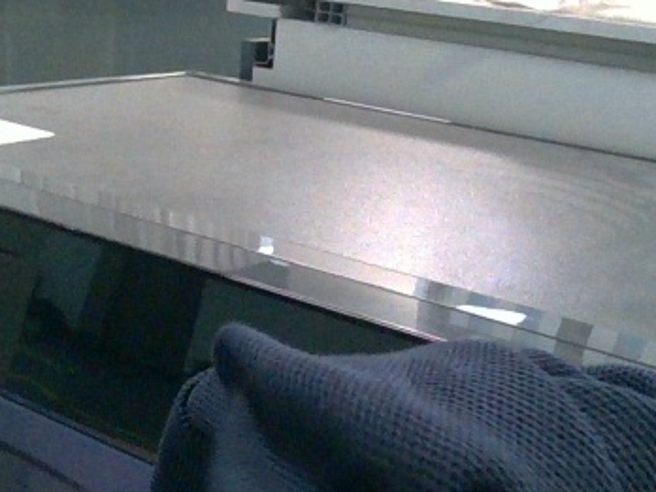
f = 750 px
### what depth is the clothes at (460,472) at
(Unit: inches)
2.4 in

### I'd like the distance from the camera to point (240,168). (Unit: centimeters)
52.1 cm

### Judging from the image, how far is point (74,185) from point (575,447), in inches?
15.9 in

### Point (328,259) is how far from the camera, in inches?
14.1 in

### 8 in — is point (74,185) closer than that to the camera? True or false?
false

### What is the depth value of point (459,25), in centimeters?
82.0 cm

